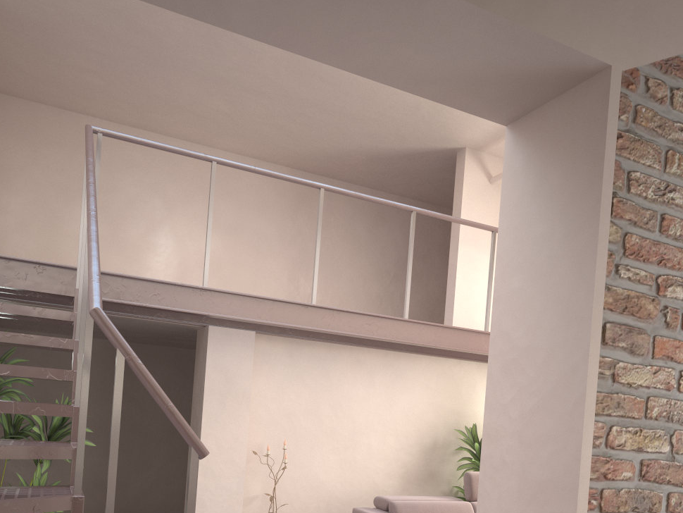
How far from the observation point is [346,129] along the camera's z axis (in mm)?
7020

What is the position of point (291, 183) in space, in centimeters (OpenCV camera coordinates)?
(-60, -83, 814)

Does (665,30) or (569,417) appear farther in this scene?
(665,30)

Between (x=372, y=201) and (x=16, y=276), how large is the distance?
276cm

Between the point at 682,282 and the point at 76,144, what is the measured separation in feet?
22.0

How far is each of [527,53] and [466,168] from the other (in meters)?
5.57

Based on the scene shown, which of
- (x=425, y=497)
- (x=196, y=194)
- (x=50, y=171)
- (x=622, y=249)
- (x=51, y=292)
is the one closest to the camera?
(x=622, y=249)

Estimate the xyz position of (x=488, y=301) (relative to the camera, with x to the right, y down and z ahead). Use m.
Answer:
(1.36, 0.41, 5.95)

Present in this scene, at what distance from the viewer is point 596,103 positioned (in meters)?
1.66

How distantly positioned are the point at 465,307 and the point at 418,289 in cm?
184

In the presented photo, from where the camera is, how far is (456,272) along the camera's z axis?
22.4 ft

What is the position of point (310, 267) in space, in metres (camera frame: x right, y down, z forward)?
(-0.37, 0.14, 8.04)

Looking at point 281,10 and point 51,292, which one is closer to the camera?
point 281,10

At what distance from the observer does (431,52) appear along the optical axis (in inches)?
65.5

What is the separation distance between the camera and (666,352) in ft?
5.21

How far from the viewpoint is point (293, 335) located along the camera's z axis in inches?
230

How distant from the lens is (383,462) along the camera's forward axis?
19.6 feet

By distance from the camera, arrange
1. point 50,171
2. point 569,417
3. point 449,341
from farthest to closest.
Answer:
point 50,171 > point 449,341 > point 569,417

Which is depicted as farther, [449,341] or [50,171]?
[50,171]

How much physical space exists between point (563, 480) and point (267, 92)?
18.1 feet

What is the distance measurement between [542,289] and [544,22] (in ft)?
1.95

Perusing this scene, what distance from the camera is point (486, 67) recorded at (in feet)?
5.58

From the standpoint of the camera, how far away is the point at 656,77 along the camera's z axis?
5.63ft
